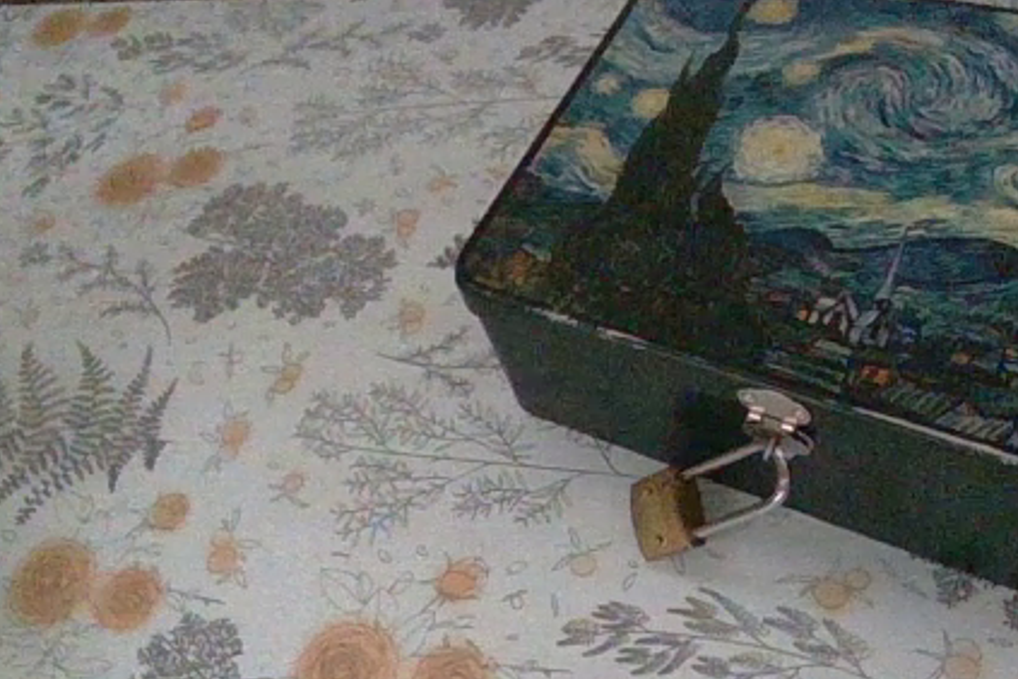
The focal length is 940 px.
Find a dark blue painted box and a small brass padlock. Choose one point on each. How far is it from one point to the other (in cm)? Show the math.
Dark blue painted box: at (1002, 237), depth ≈ 28.6 cm
Small brass padlock: at (672, 521), depth ≈ 33.0 cm
Offset in the image plane ≈ 13.2 cm
Depth offset = 33.0 - 28.6 = 4.4 cm
Straight-line distance = sqrt(offset in the image plane^2 + depth offset^2) = sqrt(13.2^2 + 4.4^2) = 13.9 cm
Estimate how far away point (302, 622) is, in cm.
36.7
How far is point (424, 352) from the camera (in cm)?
42.0
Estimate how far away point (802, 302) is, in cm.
29.0
